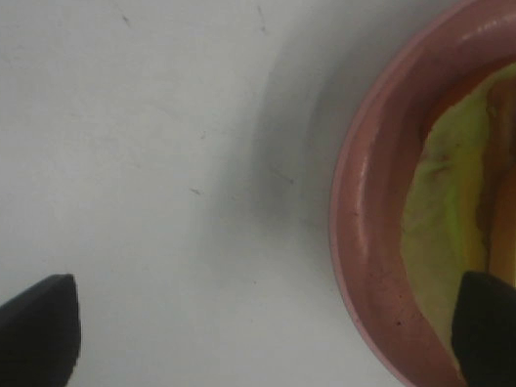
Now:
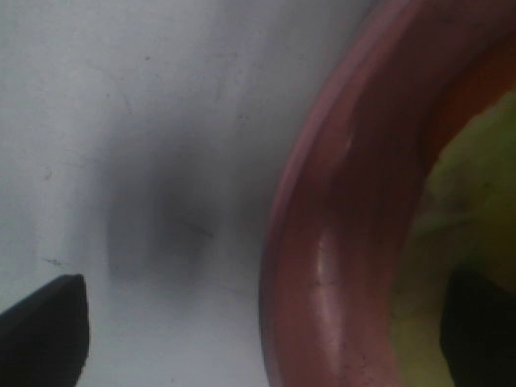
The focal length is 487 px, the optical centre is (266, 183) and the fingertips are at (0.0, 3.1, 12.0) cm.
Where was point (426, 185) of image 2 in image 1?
[424, 144]
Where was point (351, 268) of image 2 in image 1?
[376, 201]
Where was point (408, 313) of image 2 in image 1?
[412, 228]
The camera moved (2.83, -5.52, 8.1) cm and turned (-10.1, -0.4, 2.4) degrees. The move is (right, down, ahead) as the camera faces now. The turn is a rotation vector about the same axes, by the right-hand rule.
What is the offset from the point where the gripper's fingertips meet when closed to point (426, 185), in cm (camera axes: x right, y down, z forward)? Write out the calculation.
Match in image 1: (424, 144)
Lens distortion: small
With the camera's turn undone = (424, 144) rotated by (10.1, 0.4, -2.4) degrees = (429, 48)
Disparity in y = 48 − 185 = -137 px
Pixels from centre = 48 − 183 = -135 px
Depth = (focal length × move down − pixels from centre × move ahead) / disparity = (487 × (-5.52) − (-135) × 8.1) / (-137) = (-2688.24 − (-1093.5)) / (-137) = -1594.74 / (-137) = 11.6 cm
Right of the camera = (x − centre x) × depth / focal length = (426 − 266) × 11.6 / 487 = 3.8 cm
Down from the camera = (y − centre y) × depth / focal length = (185 − 183) × 11.6 / 487 = 0.0 cm
From the fingertips = (right, down, depth) − fingertips = (3.8, 0.0, 11.6) − (0.0, 3.1, 12.0) = (3.8, -3.1, -0.4) cm
Would closing now pinch that exact spot? no
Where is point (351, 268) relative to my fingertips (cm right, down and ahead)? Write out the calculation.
Match in image 1: (376, 201)
Lens distortion: small
With the camera's turn undone = (376, 201) rotated by (10.1, 0.4, -2.4) degrees = (380, 110)
Disparity in y = 110 − 268 = -158 px
Pixels from centre = 110 − 183 = -73 px
Depth = (focal length × move down − pixels from centre × move ahead) / disparity = (487 × (-5.52) − (-73) × 8.1) / (-158) = (-2688.24 − (-591.3)) / (-158) = -2096.94 / (-158) = 13.3 cm
Right of the camera = (x − centre x) × depth / focal length = (351 − 266) × 13.3 / 487 = 2.3 cm
Down from the camera = (y − centre y) × depth / focal length = (268 − 183) × 13.3 / 487 = 2.3 cm
From the fingertips = (right, down, depth) − fingertips = (2.3, 2.3, 13.3) − (0.0, 3.1, 12.0) = (2.3, -0.8, 1.3) cm
Would closing now pinch that exact spot? maybe
